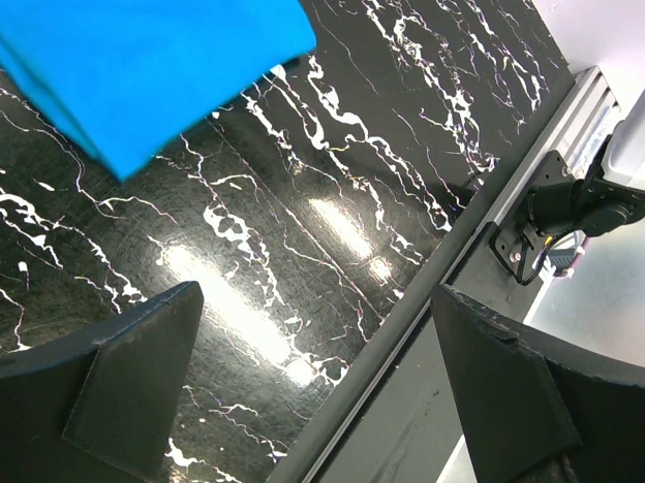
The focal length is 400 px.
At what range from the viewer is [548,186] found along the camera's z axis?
511 millimetres

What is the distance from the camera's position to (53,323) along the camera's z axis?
28.3 centimetres

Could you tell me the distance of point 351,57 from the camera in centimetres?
42.8

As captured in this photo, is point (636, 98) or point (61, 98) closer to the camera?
point (61, 98)

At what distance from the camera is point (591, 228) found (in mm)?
448

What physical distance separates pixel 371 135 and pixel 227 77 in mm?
161

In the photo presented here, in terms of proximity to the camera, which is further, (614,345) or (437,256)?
(614,345)

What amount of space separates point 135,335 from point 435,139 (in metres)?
0.439

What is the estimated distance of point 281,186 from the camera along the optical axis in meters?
0.376

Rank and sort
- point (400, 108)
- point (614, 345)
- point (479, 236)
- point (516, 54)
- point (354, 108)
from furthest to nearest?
point (614, 345) > point (516, 54) > point (479, 236) > point (400, 108) > point (354, 108)

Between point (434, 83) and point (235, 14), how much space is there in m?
0.249

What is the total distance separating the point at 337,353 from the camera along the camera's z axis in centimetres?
38.5

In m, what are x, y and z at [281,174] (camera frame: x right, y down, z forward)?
(-0.038, -0.062, 0.377)

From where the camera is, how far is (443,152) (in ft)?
1.561

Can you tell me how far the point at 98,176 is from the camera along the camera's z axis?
0.306m

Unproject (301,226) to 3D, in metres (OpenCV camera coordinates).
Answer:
(-0.020, -0.014, 0.381)

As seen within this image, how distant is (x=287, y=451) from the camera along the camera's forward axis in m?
0.354

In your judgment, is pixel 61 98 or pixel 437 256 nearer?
pixel 61 98

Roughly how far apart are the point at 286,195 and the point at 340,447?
0.796 ft

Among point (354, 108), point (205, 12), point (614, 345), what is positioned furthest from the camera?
point (614, 345)

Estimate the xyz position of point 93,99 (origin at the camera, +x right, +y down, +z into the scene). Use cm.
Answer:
(-16.5, -10.2, 28.8)

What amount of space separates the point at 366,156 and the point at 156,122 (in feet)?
0.682

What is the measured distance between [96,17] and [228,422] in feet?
1.085
